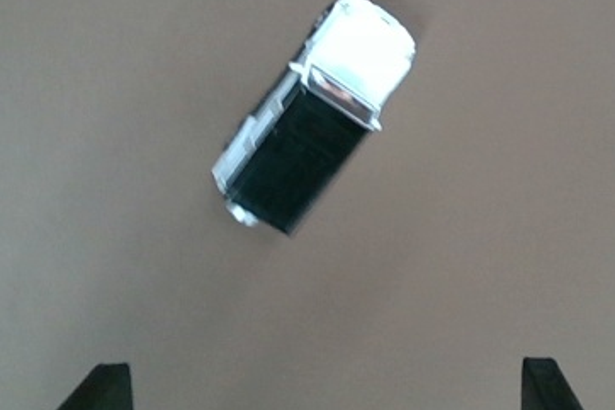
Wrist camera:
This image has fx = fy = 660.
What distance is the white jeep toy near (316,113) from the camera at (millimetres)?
337 mm
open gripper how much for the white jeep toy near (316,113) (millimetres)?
54 mm
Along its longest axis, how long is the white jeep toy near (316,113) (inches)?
5.5 in
